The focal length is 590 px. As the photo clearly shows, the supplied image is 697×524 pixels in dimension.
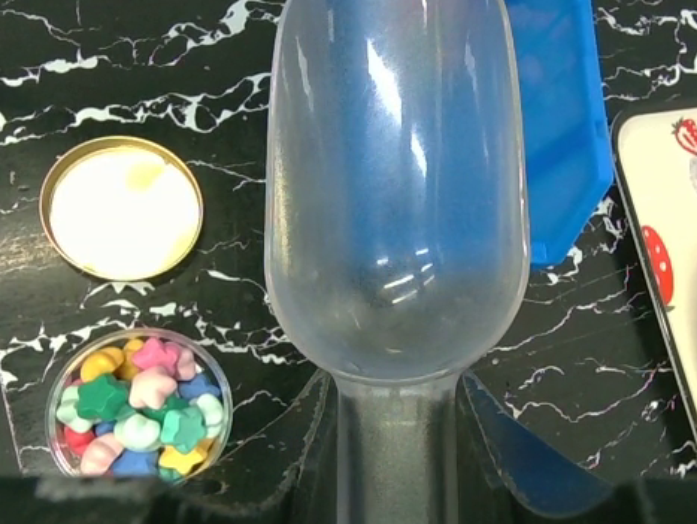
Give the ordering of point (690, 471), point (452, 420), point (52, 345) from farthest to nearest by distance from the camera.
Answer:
point (690, 471) → point (52, 345) → point (452, 420)

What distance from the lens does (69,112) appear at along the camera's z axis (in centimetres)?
36.7

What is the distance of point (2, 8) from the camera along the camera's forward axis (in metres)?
0.371

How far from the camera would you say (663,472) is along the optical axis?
42.2 centimetres

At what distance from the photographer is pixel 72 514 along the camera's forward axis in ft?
0.111

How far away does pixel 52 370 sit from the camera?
331mm

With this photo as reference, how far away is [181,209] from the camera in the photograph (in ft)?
1.202

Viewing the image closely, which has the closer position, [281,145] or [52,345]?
[281,145]

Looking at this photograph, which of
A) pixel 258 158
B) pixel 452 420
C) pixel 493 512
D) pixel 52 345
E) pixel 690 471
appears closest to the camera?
pixel 493 512

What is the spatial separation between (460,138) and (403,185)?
1.7cm

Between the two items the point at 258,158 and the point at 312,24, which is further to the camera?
the point at 258,158

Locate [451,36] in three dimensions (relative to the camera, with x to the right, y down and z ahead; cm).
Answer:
(2.2, -4.8, 12.6)

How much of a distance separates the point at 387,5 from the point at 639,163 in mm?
424

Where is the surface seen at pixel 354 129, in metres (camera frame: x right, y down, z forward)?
(0.001, -0.027, 0.121)

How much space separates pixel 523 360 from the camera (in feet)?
1.348

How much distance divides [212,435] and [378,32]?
243 mm

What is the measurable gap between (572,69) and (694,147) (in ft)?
0.755

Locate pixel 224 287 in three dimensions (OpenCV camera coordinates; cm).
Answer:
(-7.5, 1.6, 36.7)

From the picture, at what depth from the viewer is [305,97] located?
0.127m

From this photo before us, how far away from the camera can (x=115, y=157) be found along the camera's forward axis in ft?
1.196

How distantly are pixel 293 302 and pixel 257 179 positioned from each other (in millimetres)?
277

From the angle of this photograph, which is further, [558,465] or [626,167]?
[626,167]

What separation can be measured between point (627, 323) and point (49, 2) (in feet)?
1.489
